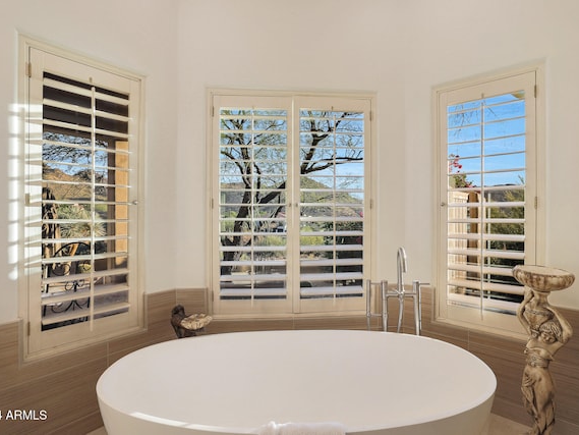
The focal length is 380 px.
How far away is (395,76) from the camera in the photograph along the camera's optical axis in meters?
2.80

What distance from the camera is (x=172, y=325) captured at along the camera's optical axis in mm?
2541

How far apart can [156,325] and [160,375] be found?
703 mm

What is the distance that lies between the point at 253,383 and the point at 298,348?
31 centimetres

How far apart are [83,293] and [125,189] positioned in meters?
0.67

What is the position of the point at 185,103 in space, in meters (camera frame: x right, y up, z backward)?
(-0.74, 0.81, -2.71)

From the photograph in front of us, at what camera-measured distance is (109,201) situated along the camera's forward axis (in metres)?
2.36

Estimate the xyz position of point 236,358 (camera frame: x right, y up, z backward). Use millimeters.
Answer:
(-293, -782, -2112)

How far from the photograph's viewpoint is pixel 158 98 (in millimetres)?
2589

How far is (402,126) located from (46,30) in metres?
2.28

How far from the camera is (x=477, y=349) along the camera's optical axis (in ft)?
7.93

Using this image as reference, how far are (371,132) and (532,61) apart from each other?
1.07 m

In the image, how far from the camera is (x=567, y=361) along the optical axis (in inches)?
82.2

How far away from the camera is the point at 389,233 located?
279 centimetres

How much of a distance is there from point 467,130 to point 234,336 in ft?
6.57

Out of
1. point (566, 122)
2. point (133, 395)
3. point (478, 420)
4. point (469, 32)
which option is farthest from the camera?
point (469, 32)

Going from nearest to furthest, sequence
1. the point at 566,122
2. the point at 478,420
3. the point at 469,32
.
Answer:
the point at 478,420, the point at 566,122, the point at 469,32

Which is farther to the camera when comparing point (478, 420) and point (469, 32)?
point (469, 32)

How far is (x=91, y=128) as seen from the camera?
221 centimetres

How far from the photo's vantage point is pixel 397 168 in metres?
2.79

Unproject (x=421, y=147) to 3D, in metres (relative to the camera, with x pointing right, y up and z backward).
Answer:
(0.96, 0.51, -2.72)

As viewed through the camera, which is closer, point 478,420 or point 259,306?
point 478,420

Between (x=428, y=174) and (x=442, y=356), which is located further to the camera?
(x=428, y=174)
